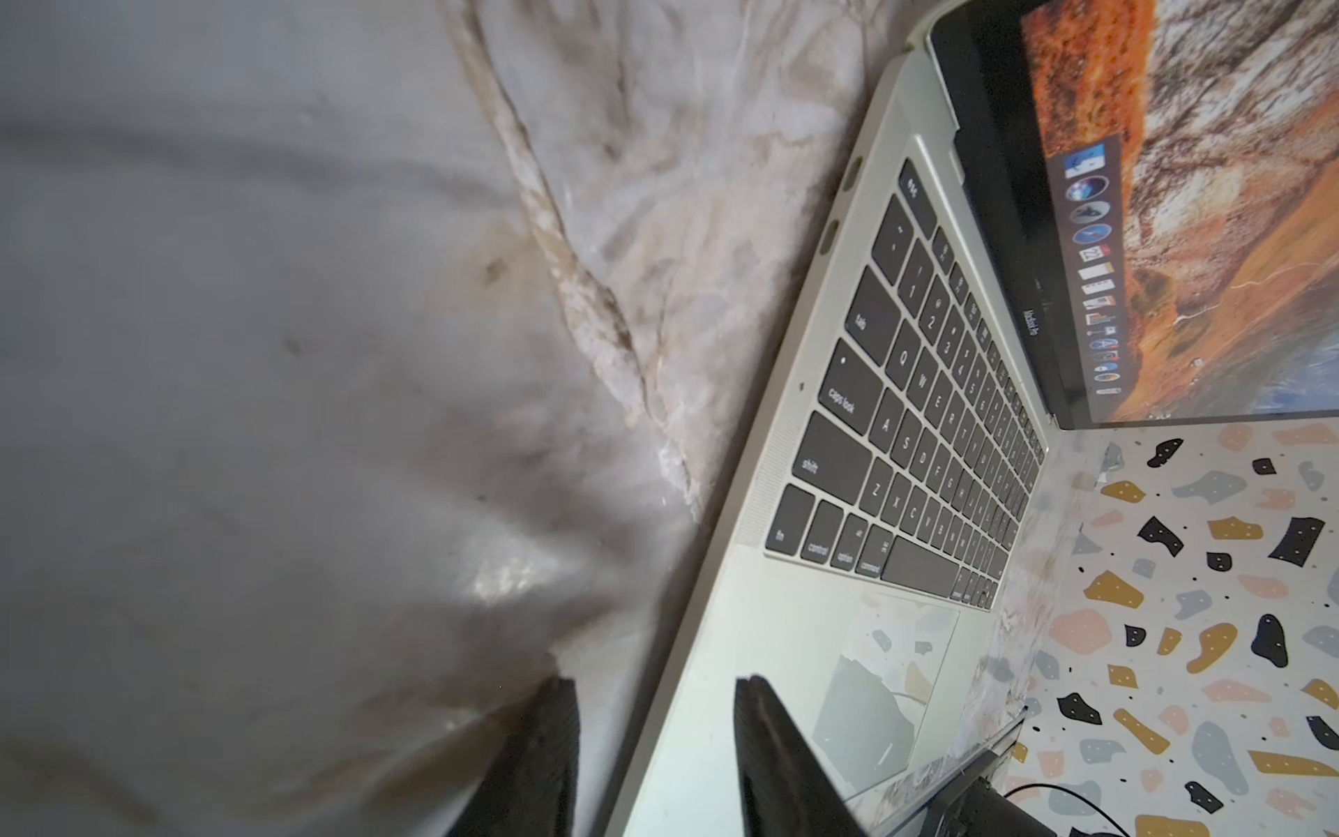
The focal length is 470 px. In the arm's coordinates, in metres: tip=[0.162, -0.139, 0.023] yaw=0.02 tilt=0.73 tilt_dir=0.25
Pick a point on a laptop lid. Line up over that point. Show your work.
Laptop lid: at (1160, 181)
Going straight down, the gripper lands at: (621, 661)
Offset right in the image ≈ 0.157 m
Offset up in the image ≈ 0.100 m
Image right, in the arm's axes = (cos(yaw), sin(yaw)) = (cos(0.02), sin(0.02)) = (1.000, 0.020)
Image up, in the arm's axes = (-sin(yaw), cos(yaw)) = (-0.020, 1.000)
Move = offset right × image right + offset up × image up = 0.157 × (1.000, 0.020) + 0.100 × (-0.020, 1.000) = (0.155, 0.103) m
Goal = tip + move = (0.162, -0.139) + (0.155, 0.103) = (0.317, -0.036) m
Length of the move = √(0.155² + 0.103²) = 0.186 m
Lined up to begin with (within 0.02 m)? 0.186 ≥ 0.02, so no
